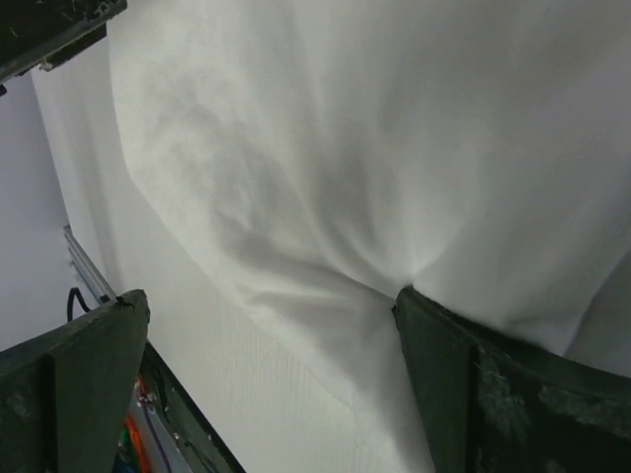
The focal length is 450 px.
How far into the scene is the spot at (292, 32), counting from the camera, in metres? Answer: 0.149 metres.
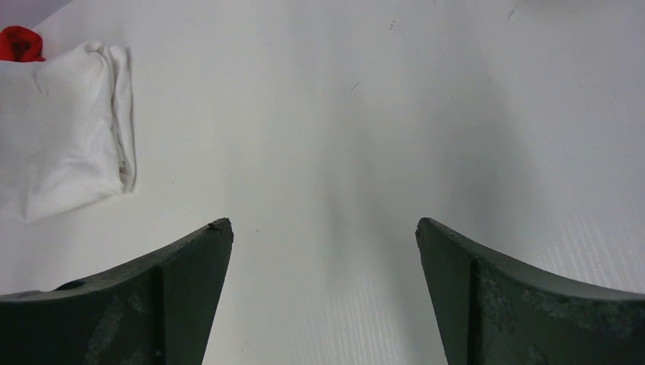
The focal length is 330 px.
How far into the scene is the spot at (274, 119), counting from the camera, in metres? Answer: 0.329 metres.
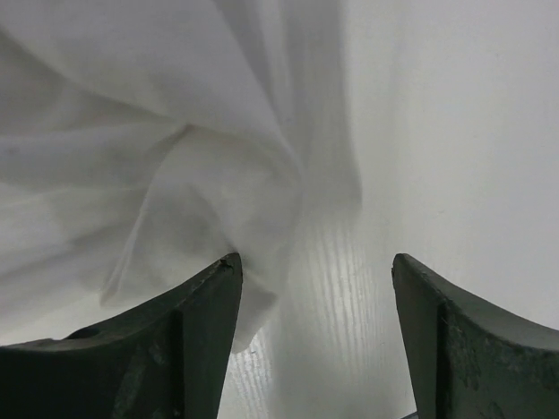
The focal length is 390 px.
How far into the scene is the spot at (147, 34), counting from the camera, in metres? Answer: 0.117 metres.
